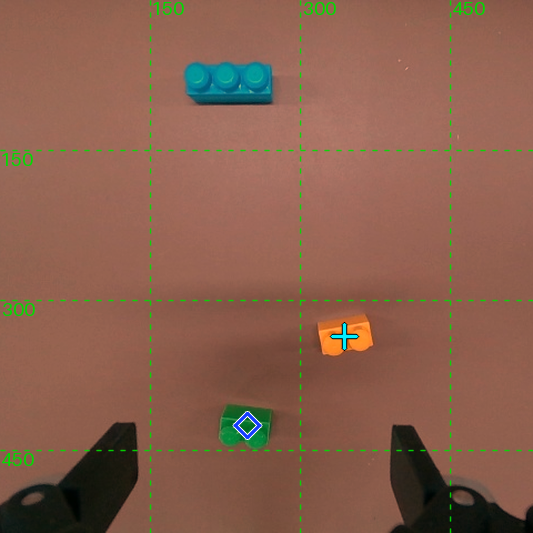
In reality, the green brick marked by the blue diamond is 6 centimetres wide.
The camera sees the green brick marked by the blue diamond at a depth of 54 centimetres.
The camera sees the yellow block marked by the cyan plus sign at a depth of 51 centimetres.
